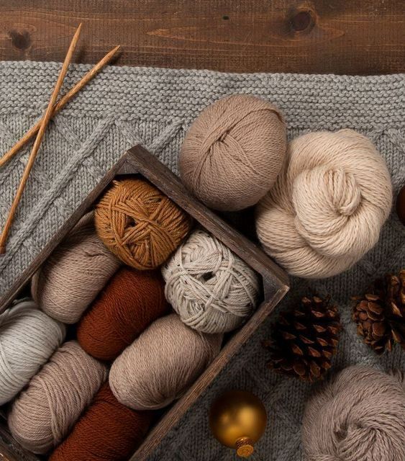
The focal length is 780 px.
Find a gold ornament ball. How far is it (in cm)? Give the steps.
Location: (238, 421)
Endpoints: (231, 390), (247, 457)
Size in the image = √((247 - 231)² + (457 - 390)²) = 69 px
True size ≈ 6.8 cm
Distance = focal length × true size / size in the image = 780 × 6.8 / 69 = 76.9 cm
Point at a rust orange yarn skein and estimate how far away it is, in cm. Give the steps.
Location: (140, 223)
Endpoints: (103, 195), (175, 249)
Size in the image = √((175 - 103)² + (249 - 195)²) = 90 px
True size ≈ 8.1 cm
Distance = focal length × true size / size in the image = 780 × 8.1 / 90 = 70.2 cm
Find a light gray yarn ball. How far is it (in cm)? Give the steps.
Location: (210, 284)
Endpoints: (180, 245), (240, 324)
Size in the image = √((240 - 180)² + (324 - 245)²) = 99 px
True size ≈ 9.1 cm
Distance = focal length × true size / size in the image = 780 × 9.1 / 99 = 71.7 cm
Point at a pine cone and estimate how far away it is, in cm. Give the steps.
Location: (305, 339)
Endpoints: (286, 374), (328, 298)
Size in the image = √((328 - 286)² + (374 - 298)²) = 87 px
True size ≈ 8.8 cm
Distance = focal length × true size / size in the image = 780 × 8.8 / 87 = 78.9 cm
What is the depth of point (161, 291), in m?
0.75
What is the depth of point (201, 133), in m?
0.72
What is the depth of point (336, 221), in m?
0.71
